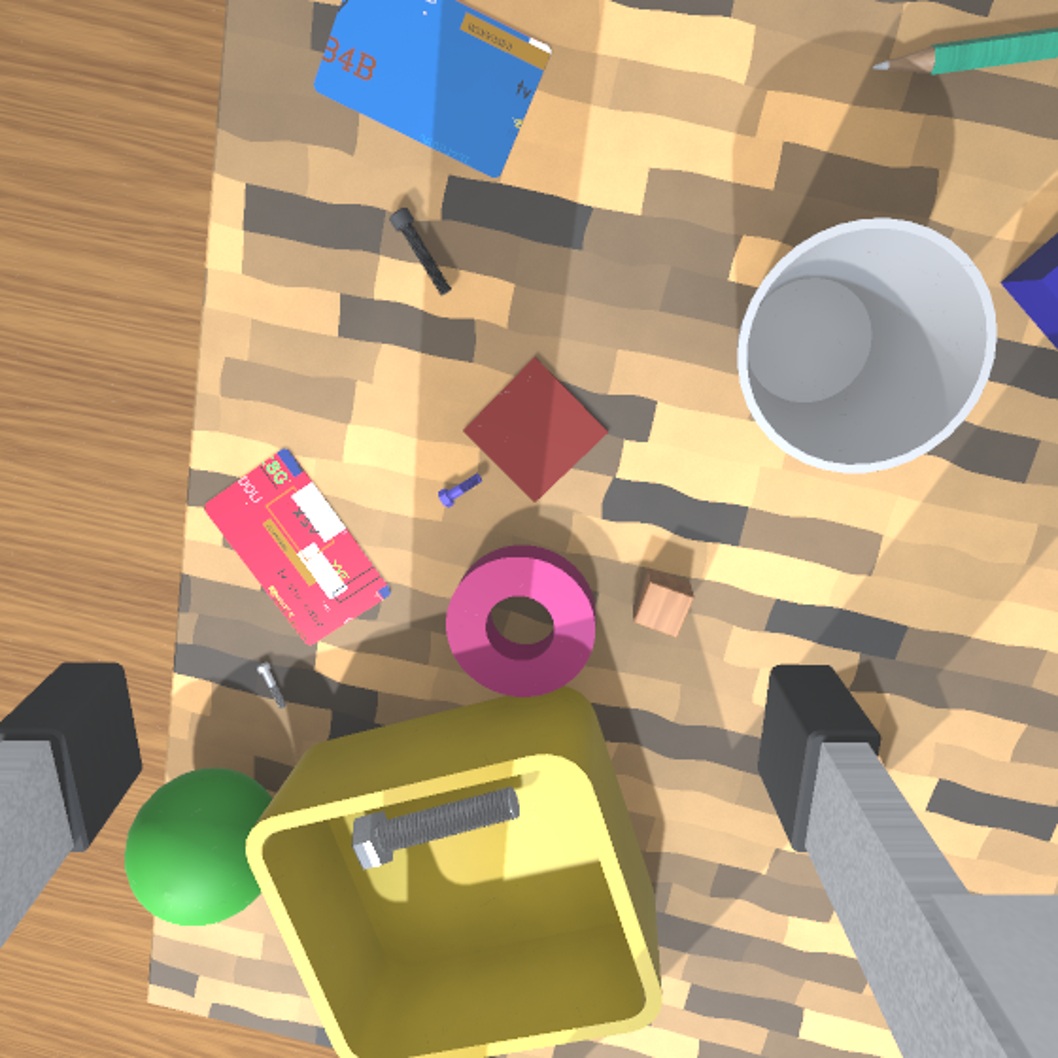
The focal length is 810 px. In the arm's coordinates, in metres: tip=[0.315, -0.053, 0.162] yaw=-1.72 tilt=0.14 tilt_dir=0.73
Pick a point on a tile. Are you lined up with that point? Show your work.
Tile: pixel (535, 429)
Where the gripper would land: (556, 449)
Offset right in the image ~ -0.008 m
Offset up in the image ~ 0.009 m
Image right, in the arm's axes = (cos(yaw), sin(yaw)) = (cos(-1.72), sin(-1.72)) = (-0.149, -0.989)
Image up, in the arm's axes = (-sin(yaw), cos(yaw)) = (0.989, -0.149)
Move = offset right * image right + offset up * image up = -0.008 * (-0.149, -0.989) + 0.009 * (0.989, -0.149) = (0.010, 0.007) m
Goal = tip + move = (0.315, -0.053) + (0.010, 0.007) = (0.325, -0.046) m
Distance to move = sqrt(0.010**2 + 0.007**2) = 0.012 m
Lined up (within 0.02 m)? 0.012 < 0.02, so yes
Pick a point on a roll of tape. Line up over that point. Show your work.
Roll of tape: pixel (505, 654)
Where the gripper would land: (556, 449)
Offset right in the image ~ -0.021 m
Offset up in the image ~ -0.095 m
Image right, in the arm's axes = (cos(yaw), sin(yaw)) = (cos(-1.72), sin(-1.72)) = (-0.149, -0.989)
Image up, in the arm's axes = (-sin(yaw), cos(yaw)) = (0.989, -0.149)
Move = offset right * image right + offset up * image up = -0.021 * (-0.149, -0.989) + (-0.095) * (0.989, -0.149) = (-0.091, 0.035) m
Goal = tip + move = (0.315, -0.053) + (-0.091, 0.035) = (0.224, -0.018) m
Distance to move = sqrt((-0.091)**2 + 0.035**2) = 0.097 m
Already lined up (within 0.02 m)? 0.097 >= 0.02, so no
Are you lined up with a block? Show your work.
Block: pixel (662, 601)
Where the gripper would land: (556, 449)
Offset right in the image ~ 0.050 m
Offset up in the image ~ -0.064 m
Image right, in the arm's axes = (cos(yaw), sin(yaw)) = (cos(-1.72), sin(-1.72)) = (-0.149, -0.989)
Image up, in the arm's axes = (-sin(yaw), cos(yaw)) = (0.989, -0.149)
Move = offset right * image right + offset up * image up = 0.050 * (-0.149, -0.989) + (-0.064) * (0.989, -0.149) = (-0.071, -0.040) m
Goal = tip + move = (0.315, -0.053) + (-0.071, -0.040) = (0.244, -0.093) m
Distance to move = sqrt((-0.071)**2 + (-0.040)**2) = 0.081 m
Lined up (within 0.02 m)? 0.081 >= 0.02, so no
